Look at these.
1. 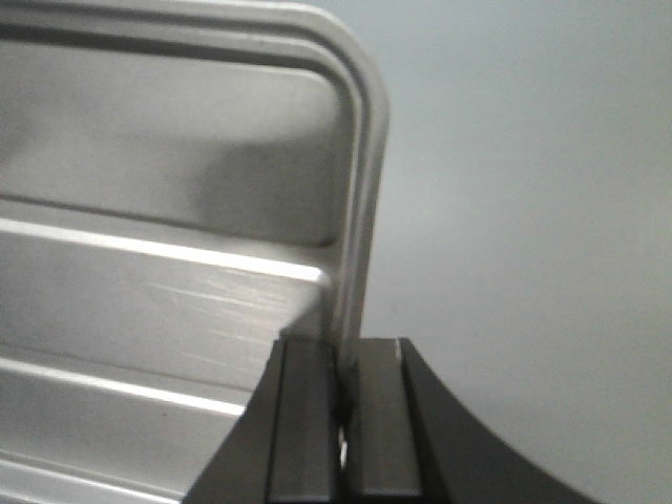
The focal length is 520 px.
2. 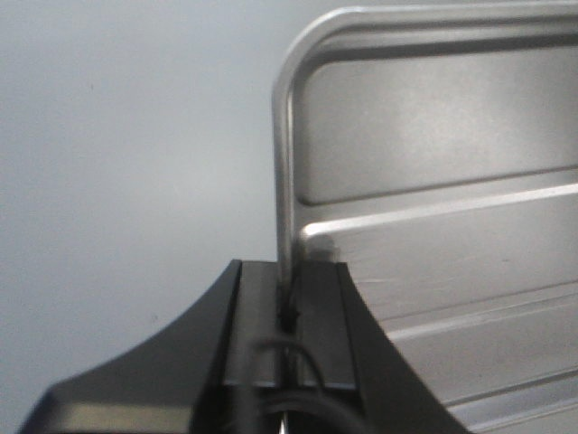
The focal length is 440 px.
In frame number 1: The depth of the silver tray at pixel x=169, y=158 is 0.113 m.
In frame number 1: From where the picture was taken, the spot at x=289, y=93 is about 0.102 m away.
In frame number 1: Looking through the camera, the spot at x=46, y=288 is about 0.129 m away.
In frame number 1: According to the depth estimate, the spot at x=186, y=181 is 0.114 m from the camera.
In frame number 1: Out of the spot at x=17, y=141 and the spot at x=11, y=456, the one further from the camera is the spot at x=11, y=456.
